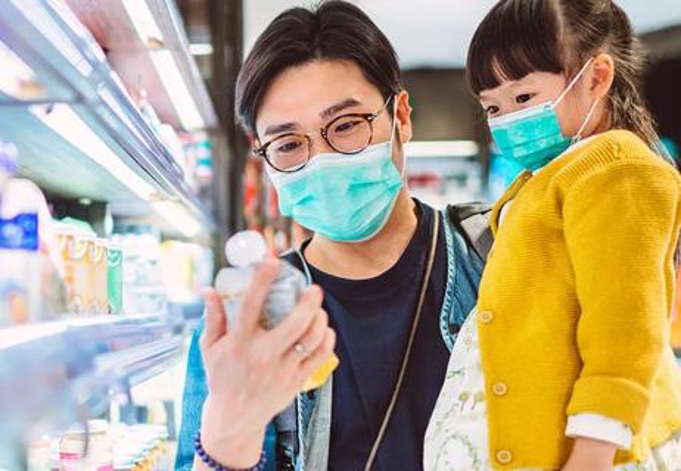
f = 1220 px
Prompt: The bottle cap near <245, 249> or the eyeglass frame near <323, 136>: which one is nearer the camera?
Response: the bottle cap

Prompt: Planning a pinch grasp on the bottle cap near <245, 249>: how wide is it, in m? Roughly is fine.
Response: 0.03 meters

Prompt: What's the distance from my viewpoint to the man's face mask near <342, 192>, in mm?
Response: 1236 millimeters

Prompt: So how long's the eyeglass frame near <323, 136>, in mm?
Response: 154 millimeters

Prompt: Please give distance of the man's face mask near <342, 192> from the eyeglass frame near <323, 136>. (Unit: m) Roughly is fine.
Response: 0.06 meters

